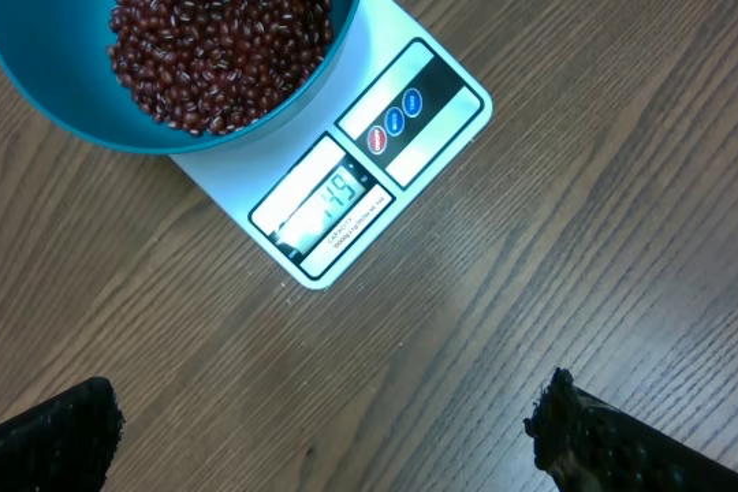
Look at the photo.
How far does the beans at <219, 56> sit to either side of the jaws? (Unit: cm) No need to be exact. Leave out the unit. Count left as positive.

+6

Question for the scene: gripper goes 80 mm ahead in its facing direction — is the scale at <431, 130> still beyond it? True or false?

true

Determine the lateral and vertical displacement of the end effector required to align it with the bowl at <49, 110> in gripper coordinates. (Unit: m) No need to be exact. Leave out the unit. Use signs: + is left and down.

+0.12, -0.04

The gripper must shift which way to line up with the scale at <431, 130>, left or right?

right

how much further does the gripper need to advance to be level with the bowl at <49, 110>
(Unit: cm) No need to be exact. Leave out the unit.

12

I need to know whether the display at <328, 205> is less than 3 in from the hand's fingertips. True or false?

false

